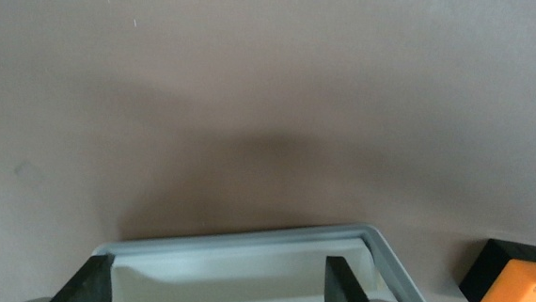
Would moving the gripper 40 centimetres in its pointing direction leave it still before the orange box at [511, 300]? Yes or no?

no

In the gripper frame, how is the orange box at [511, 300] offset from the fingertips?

right by 27.5 centimetres, down by 11.2 centimetres, forward by 18.2 centimetres

